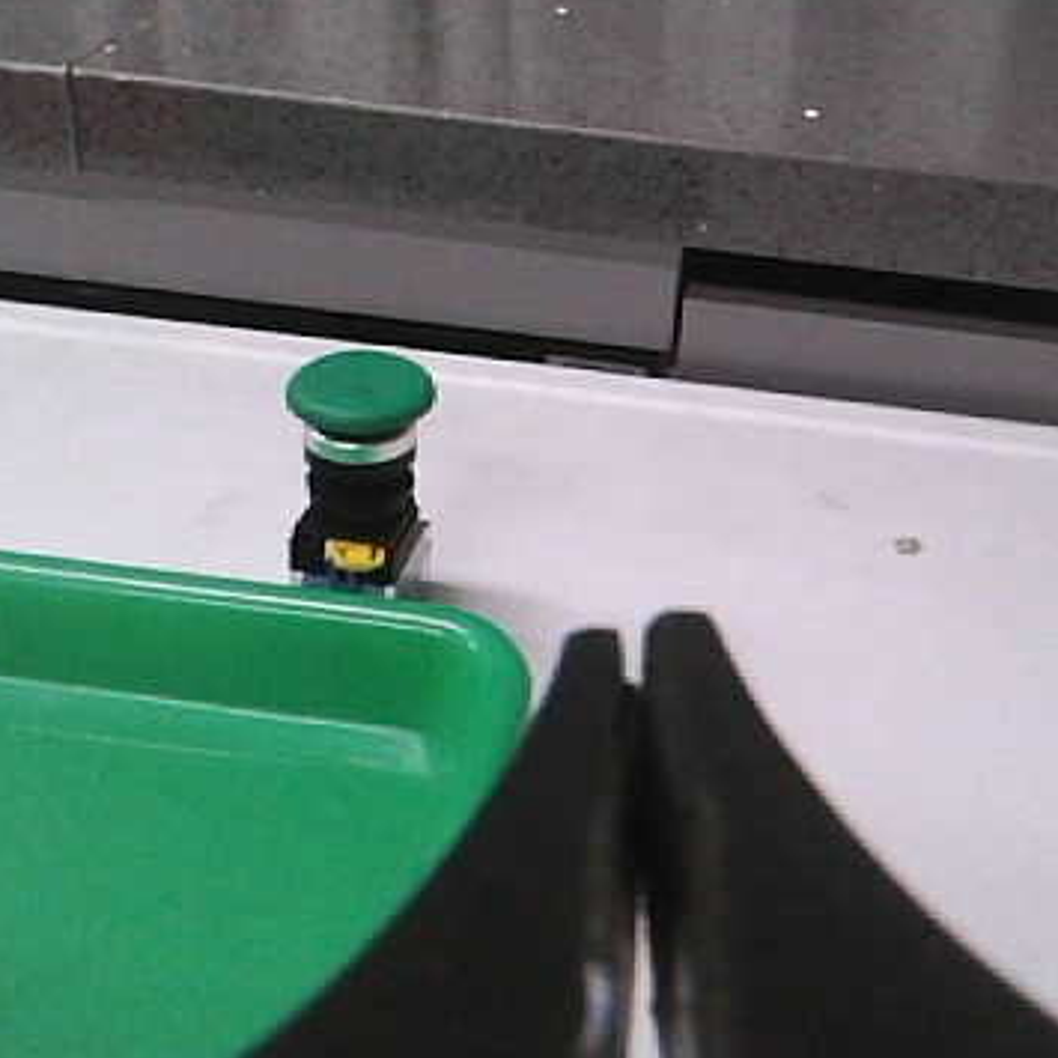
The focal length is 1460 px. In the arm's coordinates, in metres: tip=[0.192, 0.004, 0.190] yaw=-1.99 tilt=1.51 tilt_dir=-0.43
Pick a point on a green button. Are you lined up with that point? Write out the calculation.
Green button: at (347, 394)
Going straight down, the gripper lands: below the image
Error right in the image: about -0.067 m
Error up in the image: about 0.245 m
Image right, in the arm's axes = (cos(yaw), sin(yaw)) = (cos(-1.99), sin(-1.99)) = (-0.407, -0.913)
Image up, in the arm's axes = (-sin(yaw), cos(yaw)) = (0.913, -0.407)
Move = error right * image right + error up * image up = -0.067 * (-0.407, -0.913) + 0.245 * (0.913, -0.407) = (0.251, -0.039) m
Goal = tip + move = (0.192, 0.004) + (0.251, -0.039) = (0.443, -0.035) m
Length of the move = sqrt(0.251^2 + (-0.039)^2) = 0.254 m
Lined up (within 0.02 m)? 0.254 >= 0.02, so no
